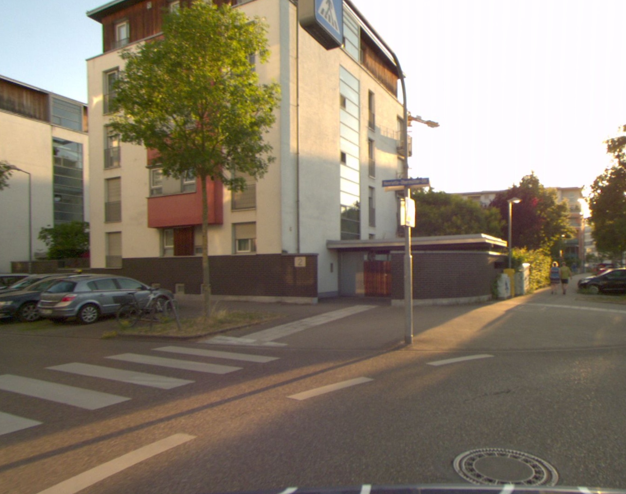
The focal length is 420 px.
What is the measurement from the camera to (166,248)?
2123 centimetres

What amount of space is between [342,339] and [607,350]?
614 centimetres

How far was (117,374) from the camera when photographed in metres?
7.58

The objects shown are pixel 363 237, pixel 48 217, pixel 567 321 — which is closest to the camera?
pixel 567 321

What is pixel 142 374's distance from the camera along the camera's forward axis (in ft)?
24.9

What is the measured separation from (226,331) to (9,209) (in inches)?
1138

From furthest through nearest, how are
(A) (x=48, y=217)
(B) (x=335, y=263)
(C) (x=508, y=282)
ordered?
(A) (x=48, y=217)
(B) (x=335, y=263)
(C) (x=508, y=282)

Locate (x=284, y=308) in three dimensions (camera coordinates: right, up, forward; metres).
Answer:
(-0.98, -2.36, 16.20)

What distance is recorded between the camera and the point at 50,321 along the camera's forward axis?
529 inches

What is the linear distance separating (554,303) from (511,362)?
10619mm

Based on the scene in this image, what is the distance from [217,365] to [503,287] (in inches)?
517

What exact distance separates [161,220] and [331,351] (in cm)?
1365

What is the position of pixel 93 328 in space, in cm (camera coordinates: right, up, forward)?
(-655, -252, 1375)

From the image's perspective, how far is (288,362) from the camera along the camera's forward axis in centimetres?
819

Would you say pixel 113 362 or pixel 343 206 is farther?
pixel 343 206

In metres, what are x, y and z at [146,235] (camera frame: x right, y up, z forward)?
(-7.79, 0.46, 21.64)

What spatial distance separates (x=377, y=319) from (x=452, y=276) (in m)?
3.86

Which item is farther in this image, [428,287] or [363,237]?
[363,237]

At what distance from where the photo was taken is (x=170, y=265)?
20659 millimetres

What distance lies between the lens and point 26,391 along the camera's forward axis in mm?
6632

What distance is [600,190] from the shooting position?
1602 centimetres

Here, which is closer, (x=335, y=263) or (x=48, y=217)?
(x=335, y=263)

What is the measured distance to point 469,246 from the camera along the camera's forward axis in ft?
53.7
